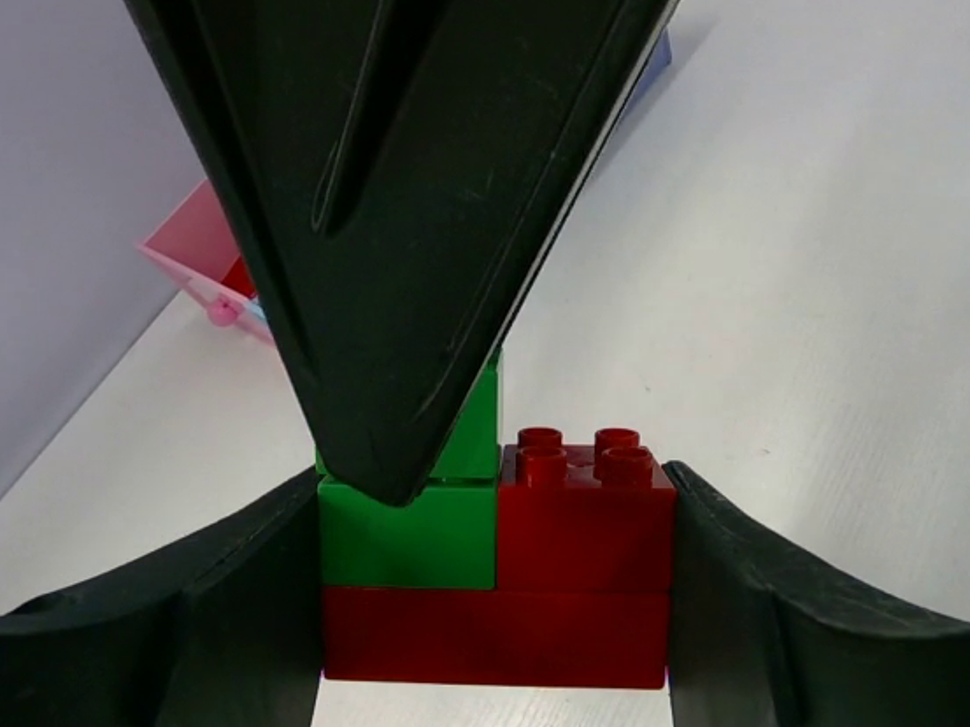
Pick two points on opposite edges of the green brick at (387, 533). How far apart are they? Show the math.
Real span ≈ 3.1 cm
Endpoints: (322, 532), (496, 535)
Apparent span = √((496 - 322)² + (535 - 532)²) = 174 px
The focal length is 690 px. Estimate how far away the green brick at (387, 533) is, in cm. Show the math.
Distance from the camera = focal length × real span / apparent span = 690 × 3.1 / 174 = 12.3 cm
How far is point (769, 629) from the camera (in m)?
0.07
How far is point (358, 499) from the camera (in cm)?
11.9
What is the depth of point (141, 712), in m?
0.07
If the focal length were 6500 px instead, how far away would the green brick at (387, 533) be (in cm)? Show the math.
Distance from the camera = focal length × real span / apparent span = 6500 × 3.1 / 174 = 115.8 cm
